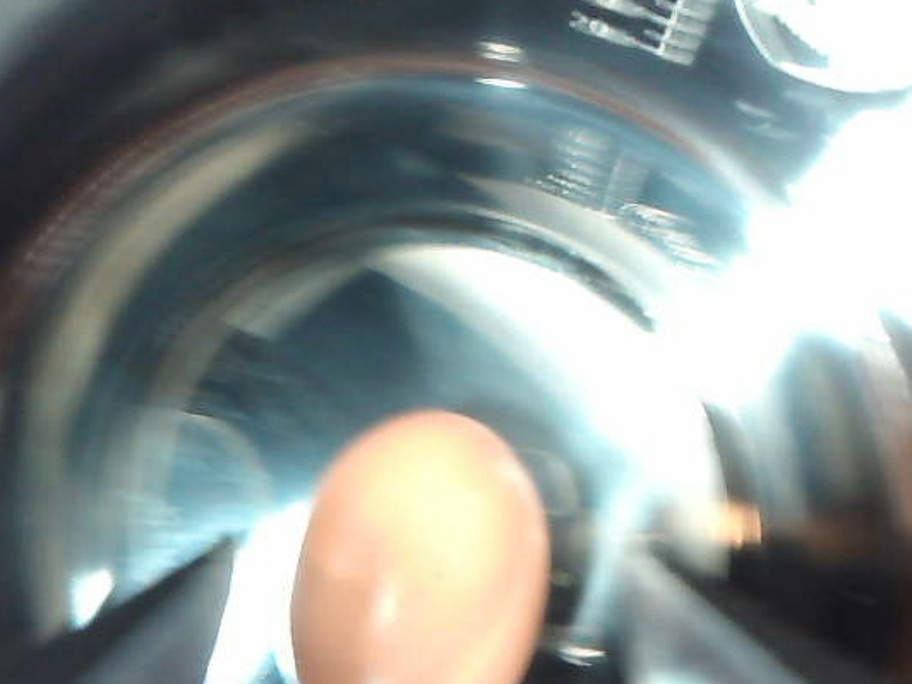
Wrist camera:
the shiny inner bowl at [192, 335] side-to-side offset relative to the gripper (centimetres): 5.8 left
Up/down (gripper camera) from the gripper's centerline to the shiny inner bowl at [192, 335]: up
TCP to the shiny inner bowl at [192, 335] along tool axis (centimetres): 5.6
the egg at [420, 587] distance from fingertips (centimetres): 1.8
